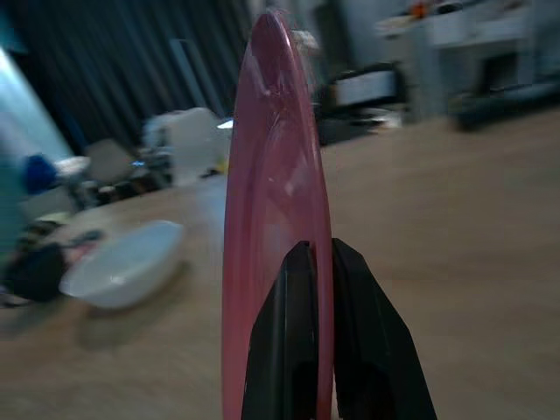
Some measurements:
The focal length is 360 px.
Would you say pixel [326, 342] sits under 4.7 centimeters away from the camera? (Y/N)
N
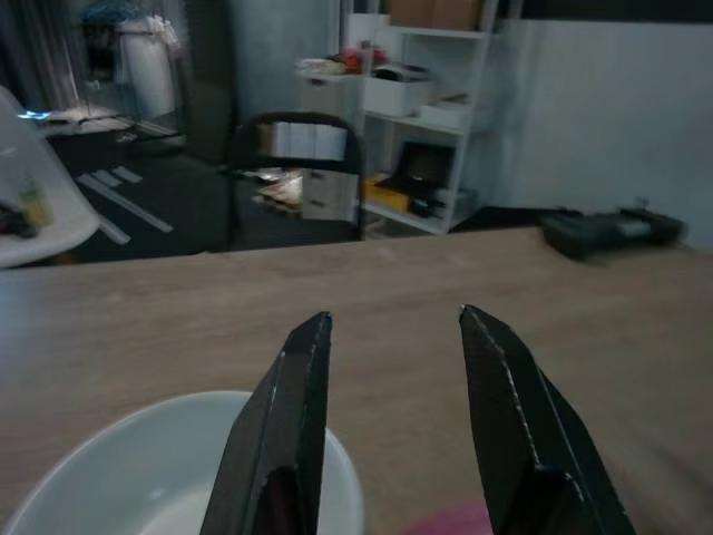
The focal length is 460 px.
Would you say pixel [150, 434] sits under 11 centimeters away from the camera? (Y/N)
N
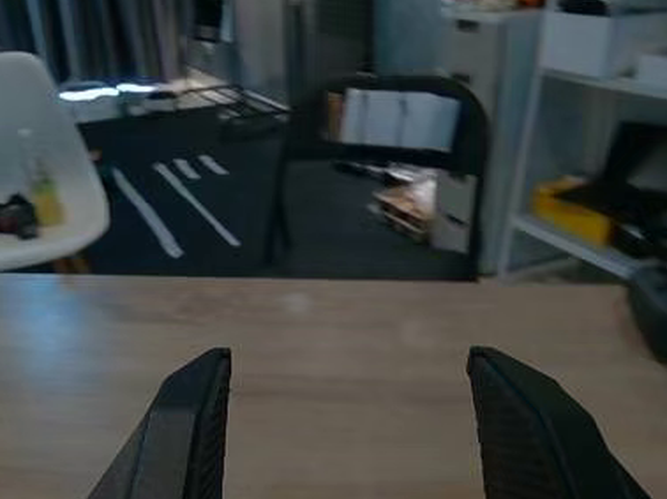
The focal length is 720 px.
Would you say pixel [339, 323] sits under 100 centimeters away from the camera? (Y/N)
Y
